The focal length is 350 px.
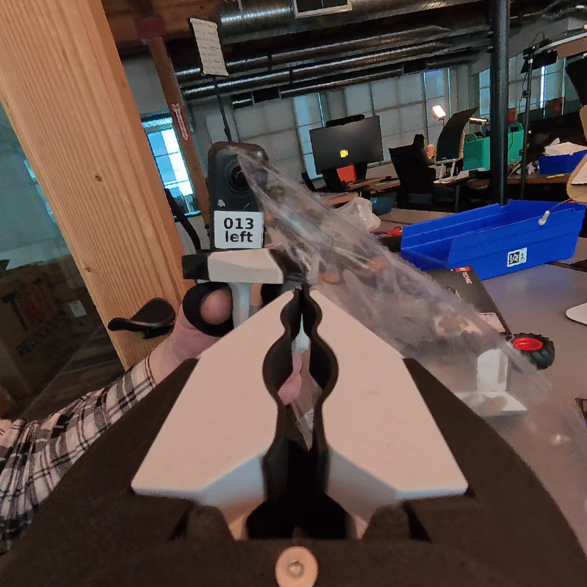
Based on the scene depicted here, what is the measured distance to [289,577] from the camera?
0.047m

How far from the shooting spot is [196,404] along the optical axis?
79 millimetres

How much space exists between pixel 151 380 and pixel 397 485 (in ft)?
1.022

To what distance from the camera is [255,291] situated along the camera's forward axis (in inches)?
8.61

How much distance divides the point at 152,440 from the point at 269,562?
3.5cm

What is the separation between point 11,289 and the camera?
2.576m

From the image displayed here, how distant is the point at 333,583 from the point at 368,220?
3.767 feet

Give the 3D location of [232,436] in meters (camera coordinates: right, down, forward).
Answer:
(-0.013, 0.030, 0.071)

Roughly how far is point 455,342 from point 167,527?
0.135 m

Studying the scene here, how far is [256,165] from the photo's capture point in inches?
7.24

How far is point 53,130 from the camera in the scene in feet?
2.090

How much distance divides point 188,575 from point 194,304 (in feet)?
0.595

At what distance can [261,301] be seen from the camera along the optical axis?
0.719ft

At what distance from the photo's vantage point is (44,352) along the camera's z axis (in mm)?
2682

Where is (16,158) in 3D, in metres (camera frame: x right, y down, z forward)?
(-2.344, -1.112, 3.178)

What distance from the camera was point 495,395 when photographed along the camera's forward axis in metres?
0.170

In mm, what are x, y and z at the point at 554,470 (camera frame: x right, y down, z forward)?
(215, 147, 275)
